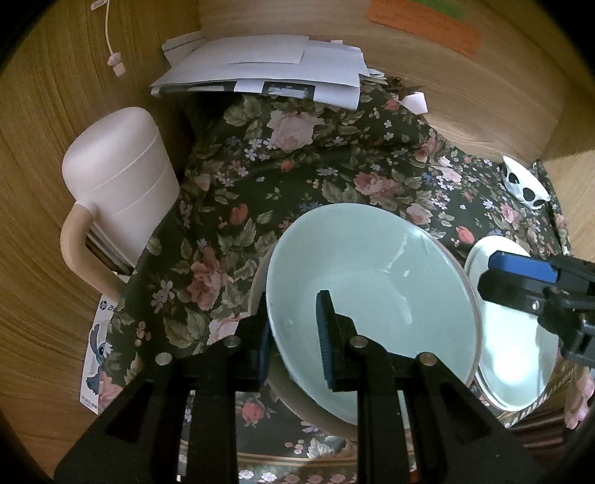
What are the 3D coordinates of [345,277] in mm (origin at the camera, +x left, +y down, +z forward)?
(-34, 27, 157)

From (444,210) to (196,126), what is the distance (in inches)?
12.95

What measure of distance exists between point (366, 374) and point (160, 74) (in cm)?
31.2

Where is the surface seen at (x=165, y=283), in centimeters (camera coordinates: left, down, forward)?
(10.2, 3.4, 15.3)

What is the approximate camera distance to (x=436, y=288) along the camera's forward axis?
0.15m

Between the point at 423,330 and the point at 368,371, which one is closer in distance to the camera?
the point at 368,371

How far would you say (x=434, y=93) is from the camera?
0.29 m

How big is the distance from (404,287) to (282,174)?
0.603 feet

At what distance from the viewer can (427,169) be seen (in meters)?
0.30

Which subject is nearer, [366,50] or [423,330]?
[423,330]

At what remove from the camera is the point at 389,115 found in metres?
0.24

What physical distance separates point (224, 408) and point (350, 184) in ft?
0.84

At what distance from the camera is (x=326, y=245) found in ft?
0.48

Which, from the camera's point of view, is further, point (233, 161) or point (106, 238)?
point (233, 161)

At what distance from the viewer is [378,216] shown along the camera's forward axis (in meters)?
0.16

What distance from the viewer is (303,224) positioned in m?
0.13

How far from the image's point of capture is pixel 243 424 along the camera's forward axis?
0.13 metres

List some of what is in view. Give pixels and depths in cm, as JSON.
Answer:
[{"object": "floral cloth", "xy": [298, 178], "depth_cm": 26.0}, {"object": "pale green bowl", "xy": [372, 283], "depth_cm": 16.3}, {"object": "pink lidded mug", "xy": [119, 186], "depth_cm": 10.6}]
